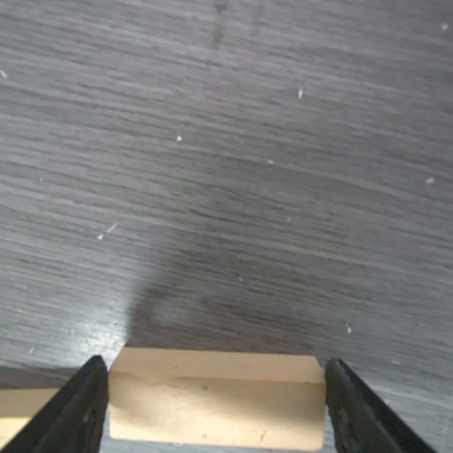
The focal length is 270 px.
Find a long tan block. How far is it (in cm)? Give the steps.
Location: (184, 397)
Opposite edges: (109, 393), (324, 404)
Size in the image = sqrt((324 - 109)^2 + (404 - 393)^2) = 215 px
Physical size ≈ 6.8 cm
Distance = focal length * physical size / size in the image = 270 * 6.8 / 215 = 8.5 cm
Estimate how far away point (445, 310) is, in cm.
9.8
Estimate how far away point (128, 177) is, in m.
0.10
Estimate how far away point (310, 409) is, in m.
0.09
